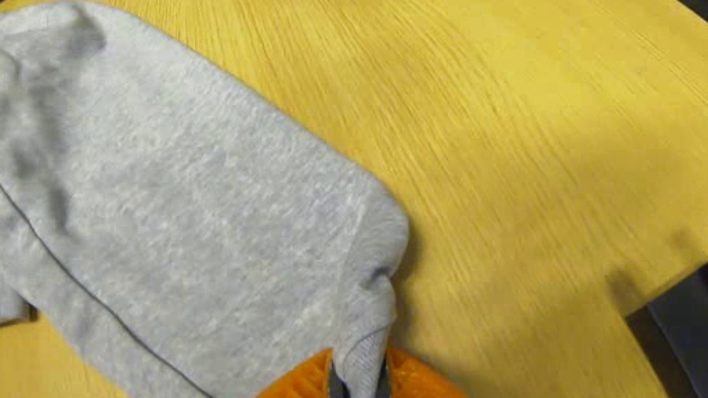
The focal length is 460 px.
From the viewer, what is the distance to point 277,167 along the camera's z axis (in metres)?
0.202

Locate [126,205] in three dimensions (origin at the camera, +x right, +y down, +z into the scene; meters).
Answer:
(-0.113, 0.005, 0.201)

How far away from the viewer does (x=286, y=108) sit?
239 mm

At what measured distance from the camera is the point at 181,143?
0.220 m

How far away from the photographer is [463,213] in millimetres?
188

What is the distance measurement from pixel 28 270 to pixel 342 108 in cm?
19.5

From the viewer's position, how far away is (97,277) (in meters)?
0.180

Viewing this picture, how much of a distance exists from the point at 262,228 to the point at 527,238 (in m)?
0.113

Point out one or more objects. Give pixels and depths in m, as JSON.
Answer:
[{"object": "yellow wooden table", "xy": [552, 105], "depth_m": 0.211}, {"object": "garment", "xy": [123, 214], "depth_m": 0.198}]

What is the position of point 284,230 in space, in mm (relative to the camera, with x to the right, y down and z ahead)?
(-29, 15, 186)

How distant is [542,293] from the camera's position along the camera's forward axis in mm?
162

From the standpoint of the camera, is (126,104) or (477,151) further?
(126,104)

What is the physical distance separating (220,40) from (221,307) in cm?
21.6

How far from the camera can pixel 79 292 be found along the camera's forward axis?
175 millimetres

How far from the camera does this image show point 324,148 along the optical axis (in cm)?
20.4

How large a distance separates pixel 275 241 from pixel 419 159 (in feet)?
0.260

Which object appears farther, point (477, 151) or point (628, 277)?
point (477, 151)

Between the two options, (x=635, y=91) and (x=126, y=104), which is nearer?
(x=635, y=91)
